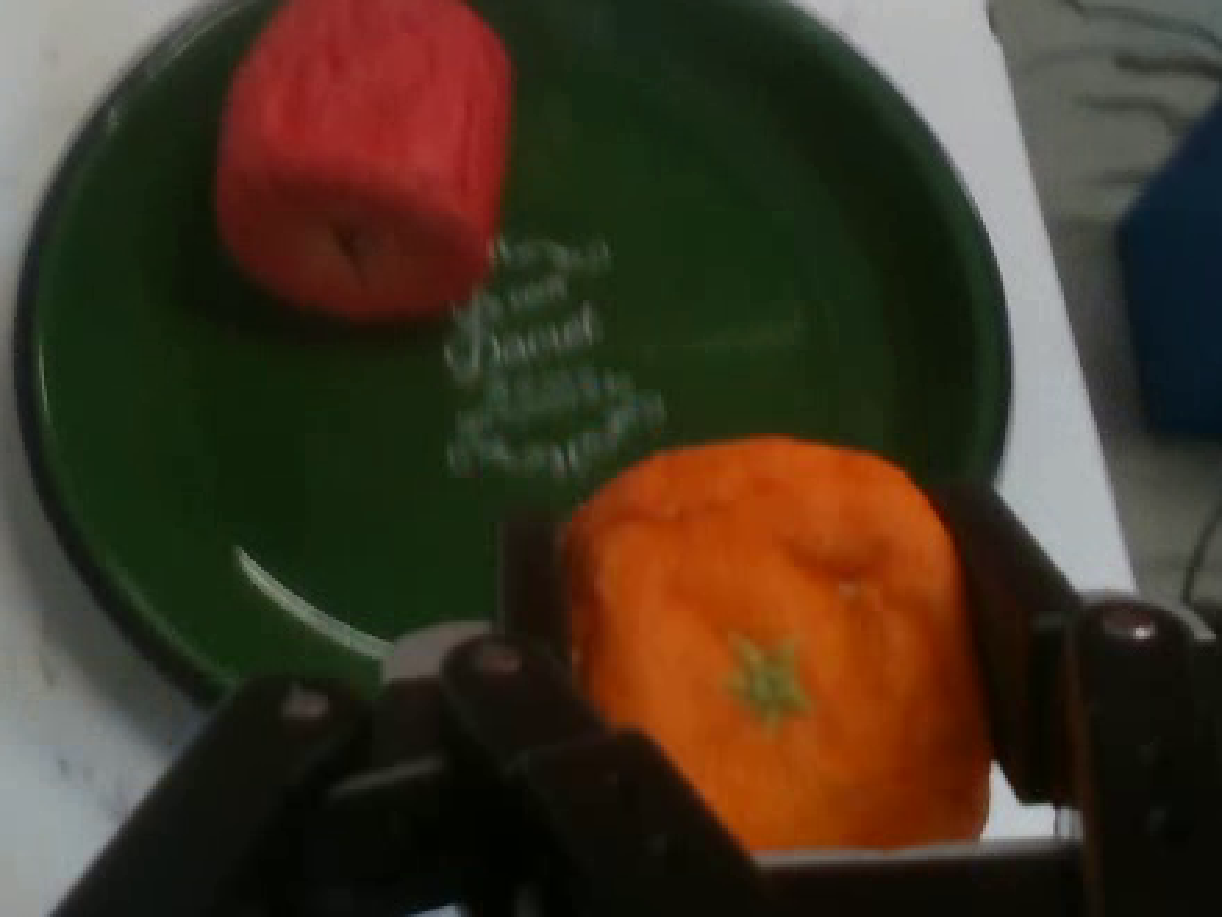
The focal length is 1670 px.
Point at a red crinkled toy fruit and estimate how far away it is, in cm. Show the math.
Location: (367, 118)
Endpoints: (222, 125), (502, 167)
Span in the image = sqrt((502 - 222)**2 + (167 - 125)**2) = 283 px
Physical span ~ 6.2 cm
Distance = focal length * physical span / span in the image = 1670 * 6.2 / 283 = 36.6 cm
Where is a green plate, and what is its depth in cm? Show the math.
Location: (745, 245)
Endpoints: (23, 423), (921, 124)
Span in the image = sqrt((921 - 23)**2 + (423 - 124)**2) = 946 px
Physical span ~ 22.2 cm
Distance = focal length * physical span / span in the image = 1670 * 22.2 / 946 = 39.2 cm
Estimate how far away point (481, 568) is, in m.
0.38
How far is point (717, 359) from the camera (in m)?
0.41
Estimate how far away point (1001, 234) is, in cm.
43.0
